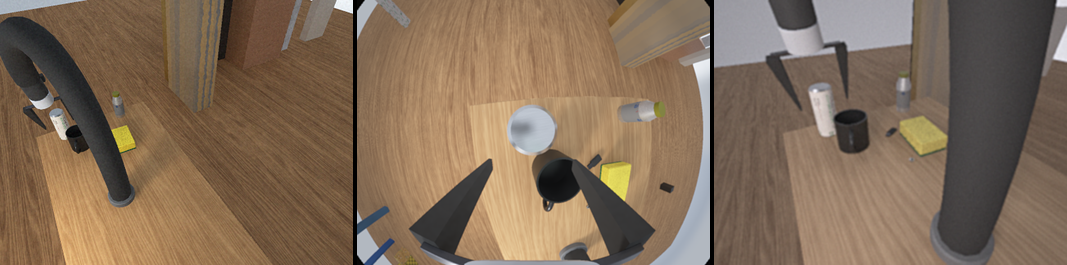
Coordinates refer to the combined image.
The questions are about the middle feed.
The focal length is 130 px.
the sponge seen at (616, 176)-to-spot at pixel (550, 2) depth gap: 27.6 inches.
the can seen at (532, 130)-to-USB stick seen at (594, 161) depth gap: 5.6 inches.
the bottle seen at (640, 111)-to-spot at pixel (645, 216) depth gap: 38.1 inches.
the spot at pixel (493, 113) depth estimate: 10.2 inches.
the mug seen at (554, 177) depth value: 10.7 inches.
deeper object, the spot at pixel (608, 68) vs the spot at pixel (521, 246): The spot at pixel (608, 68).
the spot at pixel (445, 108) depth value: 35.5 inches.
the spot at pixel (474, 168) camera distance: 37.1 inches.
